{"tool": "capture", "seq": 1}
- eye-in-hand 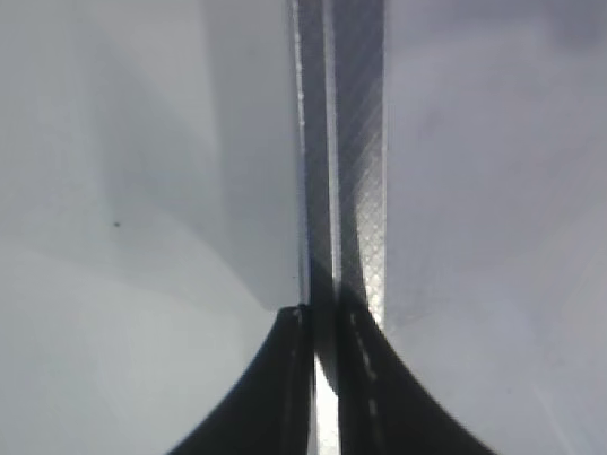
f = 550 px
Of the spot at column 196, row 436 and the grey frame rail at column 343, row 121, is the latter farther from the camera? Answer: Yes.
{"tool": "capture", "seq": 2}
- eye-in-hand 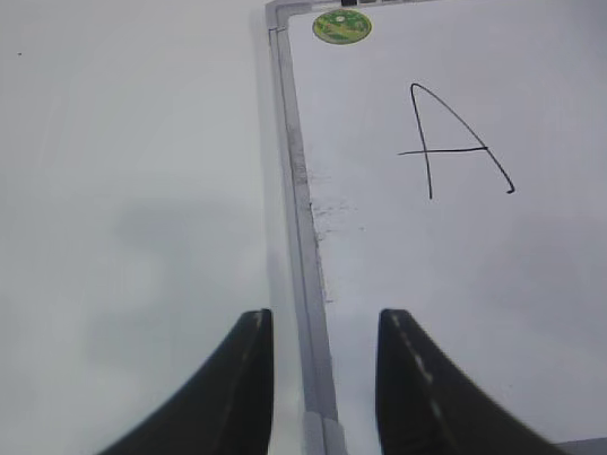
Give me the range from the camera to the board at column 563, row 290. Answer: 35.8 cm.
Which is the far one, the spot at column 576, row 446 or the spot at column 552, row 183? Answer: The spot at column 552, row 183.
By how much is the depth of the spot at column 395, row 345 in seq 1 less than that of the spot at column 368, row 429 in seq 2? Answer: 16.5 cm.
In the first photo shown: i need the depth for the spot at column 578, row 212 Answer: 13.5 cm.
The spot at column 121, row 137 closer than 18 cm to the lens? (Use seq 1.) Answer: Yes.
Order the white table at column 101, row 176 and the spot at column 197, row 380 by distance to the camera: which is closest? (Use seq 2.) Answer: The spot at column 197, row 380.
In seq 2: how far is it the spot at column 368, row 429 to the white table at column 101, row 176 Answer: 27.1 cm.
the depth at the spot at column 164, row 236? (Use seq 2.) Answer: 39.4 cm.
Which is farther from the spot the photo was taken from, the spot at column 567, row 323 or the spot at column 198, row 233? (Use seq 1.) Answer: The spot at column 567, row 323.
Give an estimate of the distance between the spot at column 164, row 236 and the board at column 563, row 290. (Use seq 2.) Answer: 26.9 cm.
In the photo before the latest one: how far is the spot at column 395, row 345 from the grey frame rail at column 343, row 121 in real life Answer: 6.1 cm.
